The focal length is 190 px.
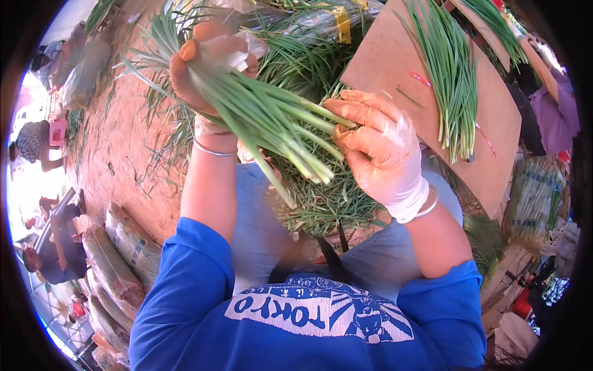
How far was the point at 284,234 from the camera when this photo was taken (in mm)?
385

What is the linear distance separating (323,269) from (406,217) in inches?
11.20

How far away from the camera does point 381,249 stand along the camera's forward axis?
0.335 metres

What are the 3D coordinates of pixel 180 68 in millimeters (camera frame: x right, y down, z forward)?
(-121, -116, 145)

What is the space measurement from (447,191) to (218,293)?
41.2 centimetres

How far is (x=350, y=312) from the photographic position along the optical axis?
0.175 metres

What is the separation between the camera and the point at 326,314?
0.177 meters

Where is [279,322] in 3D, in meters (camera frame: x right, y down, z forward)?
(-0.019, 0.157, 0.166)

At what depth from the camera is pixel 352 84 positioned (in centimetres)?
31.3

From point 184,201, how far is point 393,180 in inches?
10.57

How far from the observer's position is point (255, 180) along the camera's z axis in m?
0.388

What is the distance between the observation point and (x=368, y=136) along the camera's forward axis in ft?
0.469

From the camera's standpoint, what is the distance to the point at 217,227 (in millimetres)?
256

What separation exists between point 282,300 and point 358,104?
23.5cm

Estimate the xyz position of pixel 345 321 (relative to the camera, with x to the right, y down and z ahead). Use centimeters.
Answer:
(5.4, 15.5, 16.1)

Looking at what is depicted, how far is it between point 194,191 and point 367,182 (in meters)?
0.219

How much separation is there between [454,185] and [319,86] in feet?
2.657

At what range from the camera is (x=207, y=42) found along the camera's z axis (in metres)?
0.134
